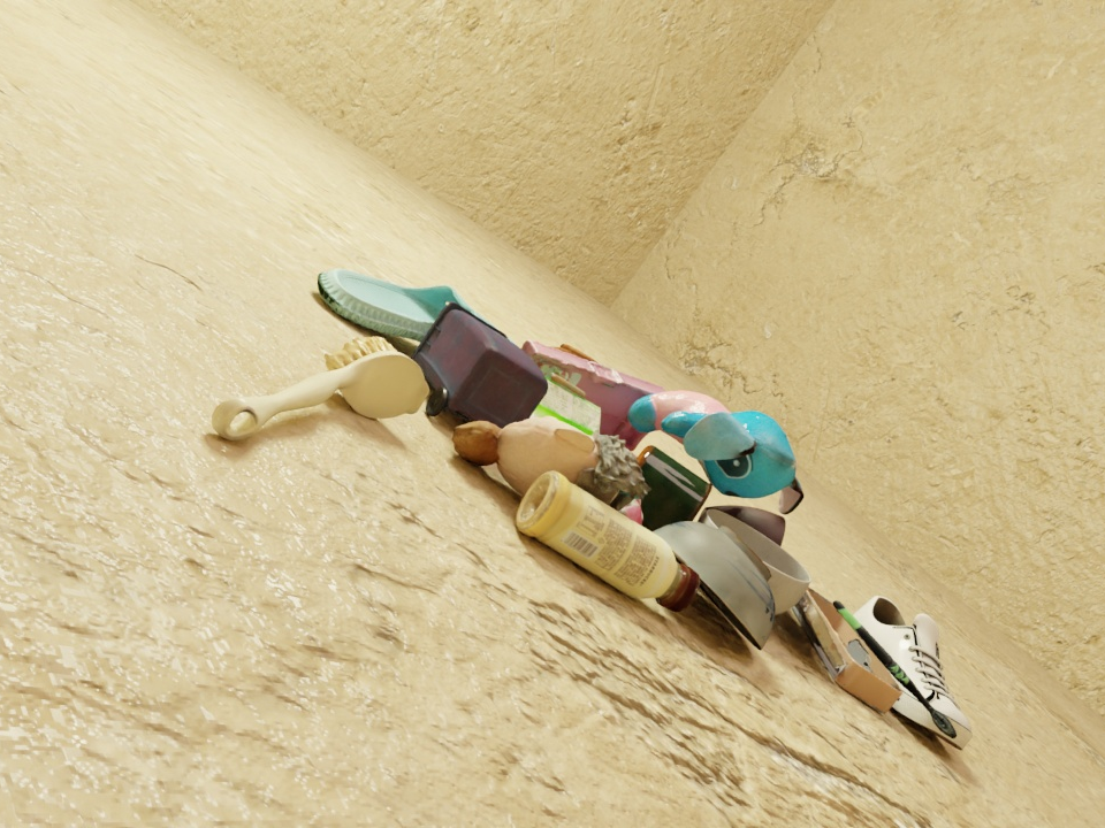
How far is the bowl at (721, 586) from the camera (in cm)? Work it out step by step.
Edges: (656, 529), (764, 644)
Real size across the view ~ 14.7 cm
Size in the image = sqrt((764 - 656)**2 + (644 - 529)**2) = 158 px
Focal length ~ 1060 px
Distance = focal length * real size / size in the image = 1060 * 14.7 / 158 = 98.6 cm
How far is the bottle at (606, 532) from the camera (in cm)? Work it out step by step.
Edges: (523, 494), (692, 600)
Real size across the view ~ 16.5 cm
Size in the image = sqrt((692 - 523)**2 + (600 - 494)**2) = 199 px
Distance = focal length * real size / size in the image = 1060 * 16.5 / 199 = 87.9 cm
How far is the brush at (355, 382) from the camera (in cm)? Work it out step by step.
Edges: (211, 417), (429, 387)
Real size across the view ~ 15.6 cm
Size in the image = sqrt((429 - 211)**2 + (417 - 387)**2) = 220 px
Distance = focal length * real size / size in the image = 1060 * 15.6 / 220 = 75.2 cm
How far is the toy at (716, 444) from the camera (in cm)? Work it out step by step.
Edges: (628, 418), (795, 469)
Real size across the view ~ 19.5 cm
Size in the image = sqrt((795 - 628)**2 + (469 - 418)**2) = 175 px
Distance = focal length * real size / size in the image = 1060 * 19.5 / 175 = 118.1 cm
